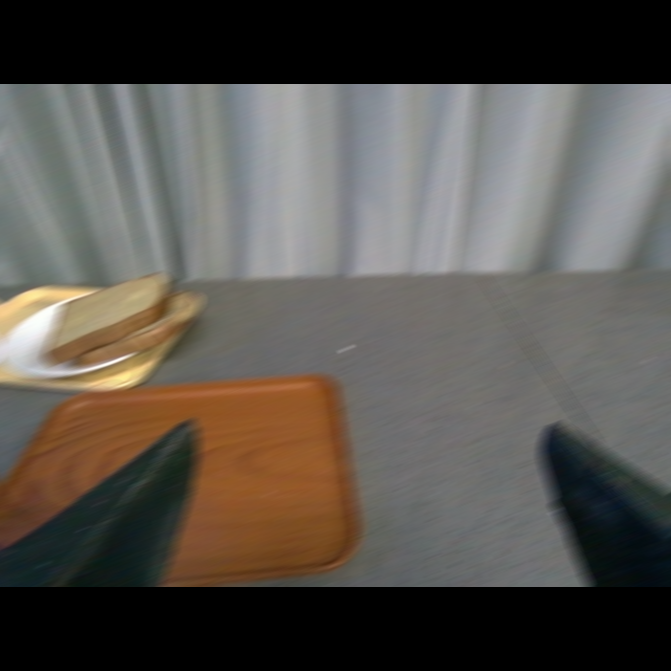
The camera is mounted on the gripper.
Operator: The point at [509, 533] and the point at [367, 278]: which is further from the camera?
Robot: The point at [367, 278].
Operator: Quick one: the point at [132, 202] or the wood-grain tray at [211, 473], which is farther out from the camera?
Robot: The point at [132, 202].
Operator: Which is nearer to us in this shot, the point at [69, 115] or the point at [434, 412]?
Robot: The point at [434, 412].
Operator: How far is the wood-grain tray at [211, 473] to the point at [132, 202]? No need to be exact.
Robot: 48 cm.
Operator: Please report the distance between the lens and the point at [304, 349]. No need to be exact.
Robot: 54 cm.
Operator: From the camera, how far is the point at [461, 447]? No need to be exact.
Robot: 40 cm.
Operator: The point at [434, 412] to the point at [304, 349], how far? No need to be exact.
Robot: 19 cm.
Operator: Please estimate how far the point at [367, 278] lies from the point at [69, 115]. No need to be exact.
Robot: 49 cm.
